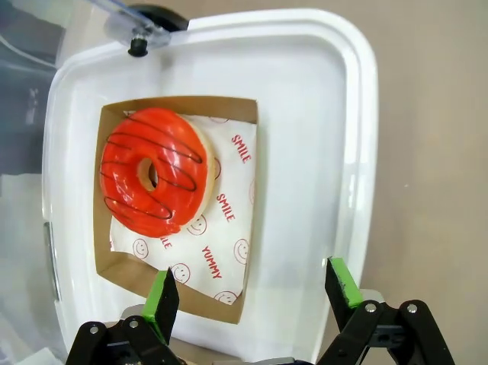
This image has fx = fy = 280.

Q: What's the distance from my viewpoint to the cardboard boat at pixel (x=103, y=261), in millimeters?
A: 208 mm
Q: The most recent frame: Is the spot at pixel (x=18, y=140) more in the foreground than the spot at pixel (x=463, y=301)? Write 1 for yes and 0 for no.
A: 0
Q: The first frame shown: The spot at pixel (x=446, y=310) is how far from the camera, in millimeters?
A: 151 mm
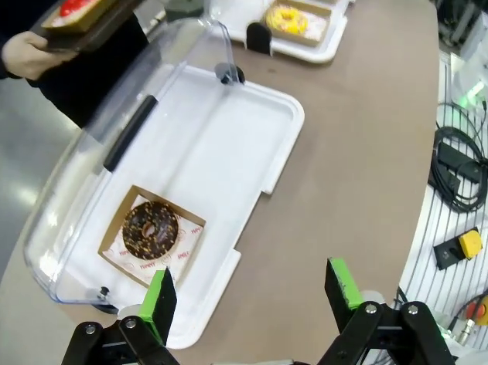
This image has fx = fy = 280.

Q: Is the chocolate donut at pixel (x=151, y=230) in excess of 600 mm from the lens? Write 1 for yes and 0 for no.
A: 0
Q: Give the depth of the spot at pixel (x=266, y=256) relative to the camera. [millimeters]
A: 414 mm
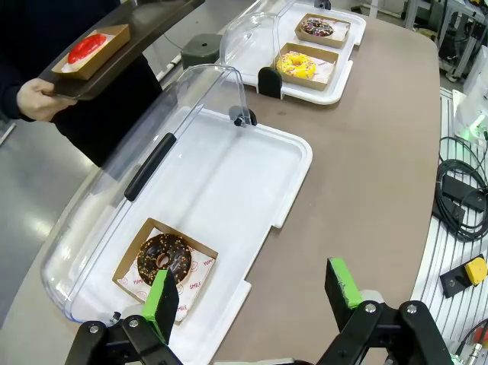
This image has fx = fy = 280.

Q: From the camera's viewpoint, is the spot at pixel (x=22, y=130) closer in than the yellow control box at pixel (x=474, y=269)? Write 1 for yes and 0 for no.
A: 0
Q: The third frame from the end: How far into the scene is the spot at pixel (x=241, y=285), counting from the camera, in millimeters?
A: 195 mm
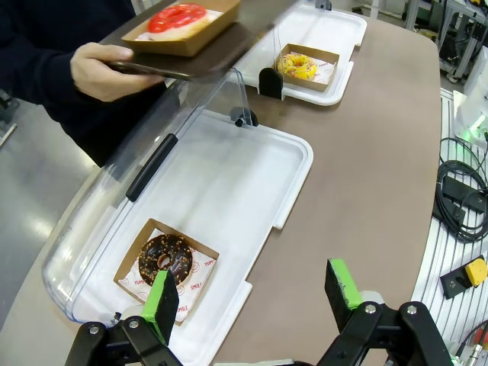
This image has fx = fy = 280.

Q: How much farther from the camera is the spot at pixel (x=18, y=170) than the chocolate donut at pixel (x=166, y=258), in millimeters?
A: 1445 mm
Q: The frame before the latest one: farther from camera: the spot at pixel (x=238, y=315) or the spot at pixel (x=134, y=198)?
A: the spot at pixel (x=238, y=315)
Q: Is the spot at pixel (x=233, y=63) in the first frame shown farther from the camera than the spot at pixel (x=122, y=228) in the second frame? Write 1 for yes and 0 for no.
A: 0
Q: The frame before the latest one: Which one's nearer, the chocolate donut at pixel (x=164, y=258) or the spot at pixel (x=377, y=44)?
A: the chocolate donut at pixel (x=164, y=258)
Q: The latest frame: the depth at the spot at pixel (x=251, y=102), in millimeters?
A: 602 mm
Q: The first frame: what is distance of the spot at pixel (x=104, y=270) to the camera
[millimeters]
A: 207 mm
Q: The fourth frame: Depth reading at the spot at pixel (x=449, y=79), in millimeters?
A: 1809 mm
